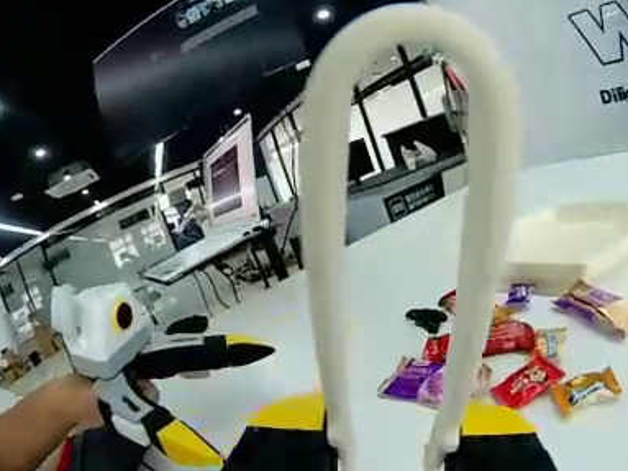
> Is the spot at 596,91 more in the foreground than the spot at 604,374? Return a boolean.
False
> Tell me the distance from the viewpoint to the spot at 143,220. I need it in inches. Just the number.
194.9
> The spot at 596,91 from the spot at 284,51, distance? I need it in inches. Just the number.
92.0
